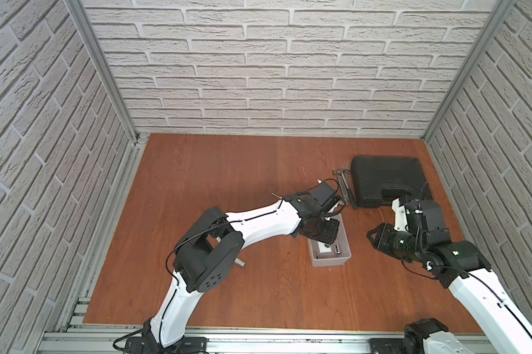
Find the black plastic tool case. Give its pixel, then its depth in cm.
(372, 175), 105.2 cm
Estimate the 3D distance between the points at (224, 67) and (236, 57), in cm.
5.7
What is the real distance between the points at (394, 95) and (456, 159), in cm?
31.4
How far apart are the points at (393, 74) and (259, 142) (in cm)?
53.8
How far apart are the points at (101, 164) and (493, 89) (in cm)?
125.6
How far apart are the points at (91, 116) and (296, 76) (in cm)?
68.5
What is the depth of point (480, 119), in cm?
96.8
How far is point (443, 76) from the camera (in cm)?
105.9
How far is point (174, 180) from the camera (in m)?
1.093
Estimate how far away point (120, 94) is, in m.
1.110
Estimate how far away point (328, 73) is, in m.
1.056
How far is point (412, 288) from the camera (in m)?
0.864
